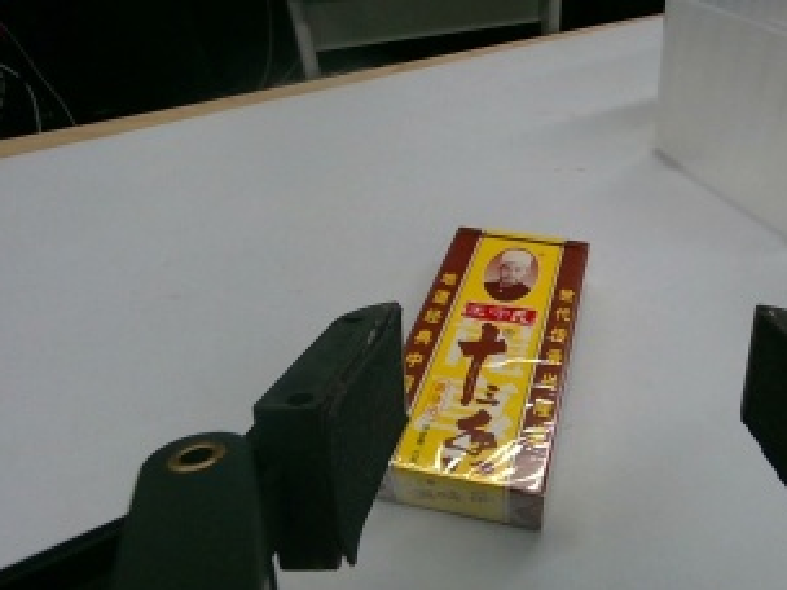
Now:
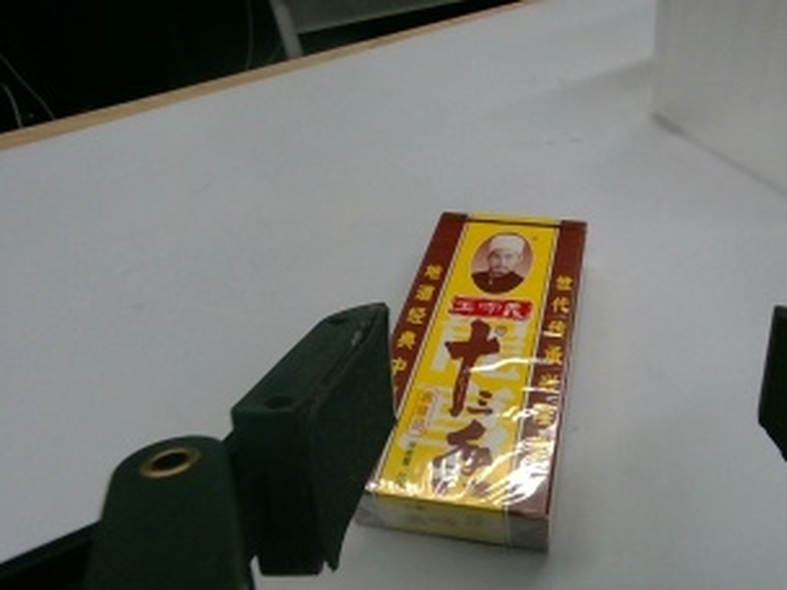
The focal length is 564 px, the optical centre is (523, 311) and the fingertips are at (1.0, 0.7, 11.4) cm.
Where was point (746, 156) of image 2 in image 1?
[737, 192]
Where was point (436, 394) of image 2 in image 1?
[448, 385]
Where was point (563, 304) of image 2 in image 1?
[564, 313]
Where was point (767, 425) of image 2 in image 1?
[749, 422]
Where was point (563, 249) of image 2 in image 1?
[566, 266]
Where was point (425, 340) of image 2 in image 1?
[440, 338]
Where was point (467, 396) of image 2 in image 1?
[476, 388]
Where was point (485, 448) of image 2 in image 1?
[490, 434]
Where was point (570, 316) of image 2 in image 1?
[571, 325]
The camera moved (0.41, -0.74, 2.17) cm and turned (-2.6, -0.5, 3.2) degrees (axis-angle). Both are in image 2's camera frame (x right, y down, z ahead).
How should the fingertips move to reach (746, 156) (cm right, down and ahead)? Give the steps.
Same point in image 1: (737, 192)
Lens distortion: small
Without the rotation = (737, 192) rotated by (2.6, 0.5, -3.2) degrees = (737, 152)
Disparity in x = 737 - 746 = -9 px, too small to triangulate
Estimated depth ≈ 27.5 cm
Right of the camera = (x - centre x) * depth / focal length = (746 - 523) * 27.5 / 564 = 10.9 cm
Down from the camera = (y - centre y) * depth / focal length = (156 - 311) * 27.5 / 564 = -7.6 cm
From the fingertips = (right, down, depth) - fingertips = (10.9, -7.6, 27.5) - (1.0, 0.7, 11.4) = (9.9, -8.3, 16.1) cm
Would closing now pinch that exact spot? no
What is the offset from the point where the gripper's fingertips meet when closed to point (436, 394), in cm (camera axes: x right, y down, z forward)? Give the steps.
Same point in image 1: (448, 385)
Lens distortion: small
Without the rotation = (448, 385) rotated by (2.6, 0.5, -3.2) degrees = (457, 363)
Disparity in y = 363 - 394 = -31 px
Pixels from centre = 363 - 311 = 52 px
Depth = (focal length * move down - pixels from centre * move ahead) / disparity = (564 * (-0.74) - 52 * 2.17) / (-31) = (-417.36 - 112.84) / (-31) = -530.2 / (-31) = 17.1 cm
Right of the camera = (x - centre x) * depth / focal length = (436 - 523) * 17.1 / 564 = -2.6 cm
Down from the camera = (y - centre y) * depth / focal length = (394 - 311) * 17.1 / 564 = 2.5 cm
From the fingertips = (right, down, depth) - fingertips = (-2.6, 2.5, 17.1) - (1.0, 0.7, 11.4) = (-3.6, 1.8, 5.7) cm
Would closing now pinch that exact spot? no
